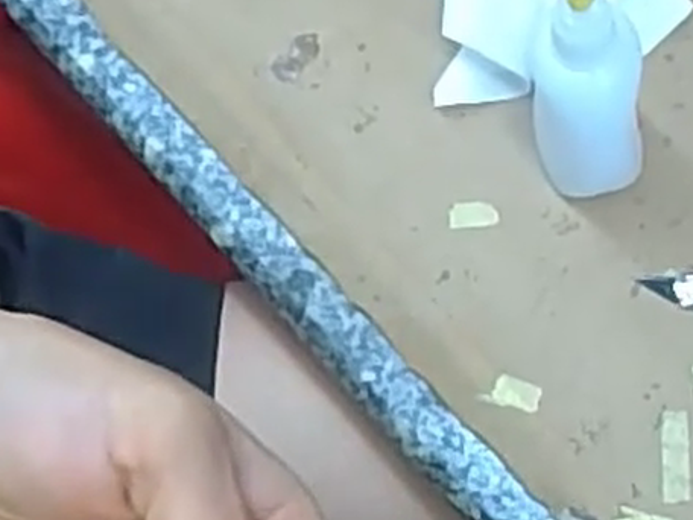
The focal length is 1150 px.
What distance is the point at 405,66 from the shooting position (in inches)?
14.33

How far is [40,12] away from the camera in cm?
40.4

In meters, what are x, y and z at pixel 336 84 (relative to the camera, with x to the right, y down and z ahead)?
(-0.001, -0.054, 0.367)

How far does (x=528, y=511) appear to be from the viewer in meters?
0.329

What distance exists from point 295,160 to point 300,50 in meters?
0.037

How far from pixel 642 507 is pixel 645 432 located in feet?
0.069

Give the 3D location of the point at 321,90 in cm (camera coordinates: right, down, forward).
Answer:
(-0.6, -5.2, 36.7)

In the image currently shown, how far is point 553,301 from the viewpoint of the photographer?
0.335 m

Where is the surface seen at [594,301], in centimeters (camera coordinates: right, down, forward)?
(7.4, 1.2, 33.2)

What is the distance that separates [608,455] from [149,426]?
147 mm

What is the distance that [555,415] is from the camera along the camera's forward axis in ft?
1.066

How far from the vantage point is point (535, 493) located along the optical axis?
12.70 inches

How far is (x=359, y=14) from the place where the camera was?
374mm

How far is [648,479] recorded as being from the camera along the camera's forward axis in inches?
12.41

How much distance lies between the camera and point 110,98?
391 millimetres
